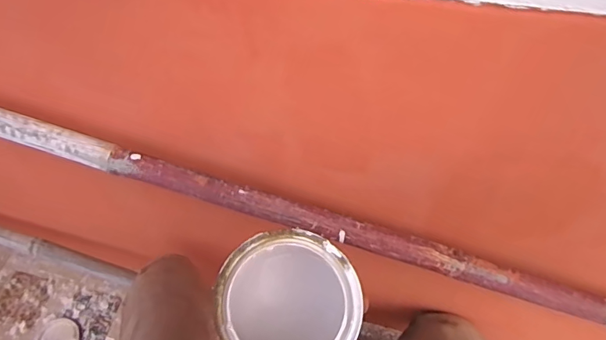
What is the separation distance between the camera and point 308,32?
34.8cm

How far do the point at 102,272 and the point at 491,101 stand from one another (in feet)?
2.53

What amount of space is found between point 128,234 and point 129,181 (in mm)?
123

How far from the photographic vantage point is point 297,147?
462mm

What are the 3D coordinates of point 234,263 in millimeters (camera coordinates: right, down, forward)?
(-50, 68, 326)

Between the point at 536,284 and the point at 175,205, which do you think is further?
the point at 175,205

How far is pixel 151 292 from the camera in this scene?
0.66 m

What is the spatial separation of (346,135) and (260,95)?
8.9cm

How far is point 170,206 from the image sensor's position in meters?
1.06

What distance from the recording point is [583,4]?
287 millimetres

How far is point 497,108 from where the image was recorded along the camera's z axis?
14.32 inches

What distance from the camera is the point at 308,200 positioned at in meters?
0.52

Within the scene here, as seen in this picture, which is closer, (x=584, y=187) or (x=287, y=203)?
(x=584, y=187)

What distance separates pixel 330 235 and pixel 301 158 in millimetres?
98

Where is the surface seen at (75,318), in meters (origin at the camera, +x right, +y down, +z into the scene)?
(-0.481, 0.314, 0.929)

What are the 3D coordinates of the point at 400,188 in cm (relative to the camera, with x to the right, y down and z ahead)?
(10.2, 2.0, 48.0)

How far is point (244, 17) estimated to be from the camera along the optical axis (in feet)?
1.13

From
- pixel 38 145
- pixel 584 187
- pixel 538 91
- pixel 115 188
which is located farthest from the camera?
pixel 115 188

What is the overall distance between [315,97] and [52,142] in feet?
0.98

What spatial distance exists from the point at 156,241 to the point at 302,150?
2.325 feet

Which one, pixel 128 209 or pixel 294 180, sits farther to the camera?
pixel 128 209

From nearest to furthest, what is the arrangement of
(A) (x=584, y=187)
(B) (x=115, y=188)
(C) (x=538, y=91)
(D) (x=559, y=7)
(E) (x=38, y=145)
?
(D) (x=559, y=7), (C) (x=538, y=91), (A) (x=584, y=187), (E) (x=38, y=145), (B) (x=115, y=188)

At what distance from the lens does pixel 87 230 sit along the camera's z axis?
97.5 cm
